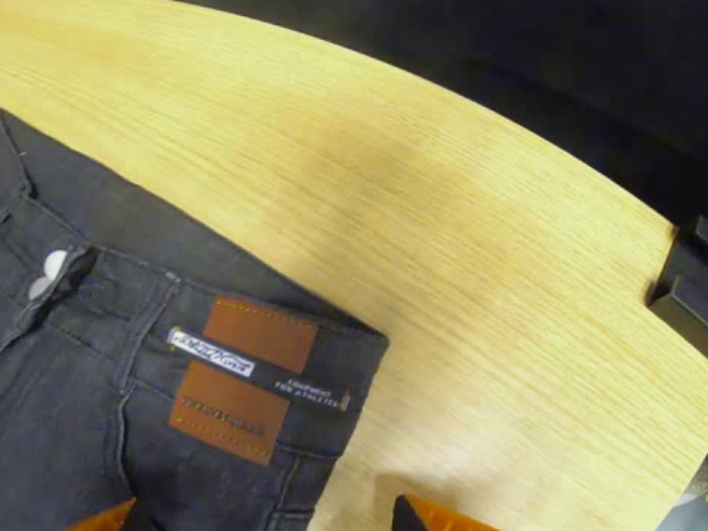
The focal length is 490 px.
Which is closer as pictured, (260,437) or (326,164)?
(260,437)

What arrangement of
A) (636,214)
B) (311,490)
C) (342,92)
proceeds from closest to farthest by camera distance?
1. (311,490)
2. (636,214)
3. (342,92)

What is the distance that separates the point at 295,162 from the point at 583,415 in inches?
7.50

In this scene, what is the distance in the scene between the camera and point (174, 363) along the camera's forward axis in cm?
16.6

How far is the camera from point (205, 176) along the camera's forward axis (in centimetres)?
23.6

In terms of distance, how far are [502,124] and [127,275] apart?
0.21 m

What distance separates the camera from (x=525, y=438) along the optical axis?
17.2 centimetres

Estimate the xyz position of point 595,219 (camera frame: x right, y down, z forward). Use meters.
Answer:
(0.122, -0.029, 0.215)

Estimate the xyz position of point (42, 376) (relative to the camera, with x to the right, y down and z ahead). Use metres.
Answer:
(-0.133, 0.053, 0.166)

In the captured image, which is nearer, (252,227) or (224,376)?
(224,376)

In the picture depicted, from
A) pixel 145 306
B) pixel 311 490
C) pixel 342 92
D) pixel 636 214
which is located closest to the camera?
pixel 311 490

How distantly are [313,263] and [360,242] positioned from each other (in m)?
0.02

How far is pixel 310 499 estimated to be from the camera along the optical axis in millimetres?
152

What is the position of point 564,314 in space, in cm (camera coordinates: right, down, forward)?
(9.4, 2.2, 19.5)

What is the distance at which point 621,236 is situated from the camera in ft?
0.69

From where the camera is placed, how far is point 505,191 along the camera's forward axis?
22.2 cm

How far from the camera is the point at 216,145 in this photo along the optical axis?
0.804 feet

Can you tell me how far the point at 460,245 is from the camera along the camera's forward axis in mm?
209

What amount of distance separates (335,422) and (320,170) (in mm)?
138

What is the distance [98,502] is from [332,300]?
13.6cm

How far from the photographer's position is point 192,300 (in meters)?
0.18

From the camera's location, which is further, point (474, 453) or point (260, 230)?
point (260, 230)

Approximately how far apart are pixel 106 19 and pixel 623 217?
413mm
